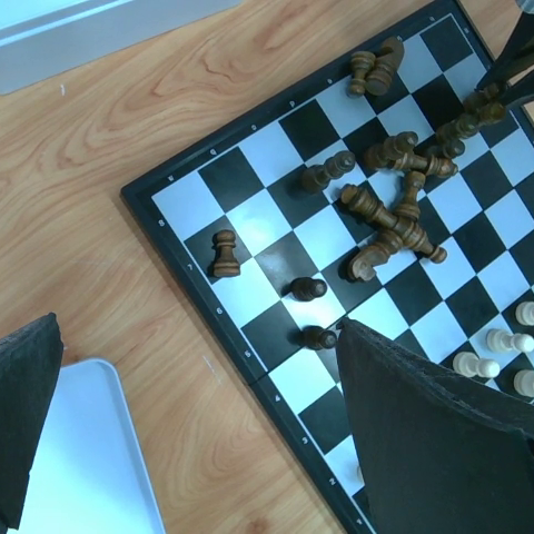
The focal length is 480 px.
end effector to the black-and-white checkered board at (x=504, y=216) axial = 16.1 cm
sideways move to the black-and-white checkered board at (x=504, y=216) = 21.2 cm to the right
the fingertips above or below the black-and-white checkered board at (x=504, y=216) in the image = below
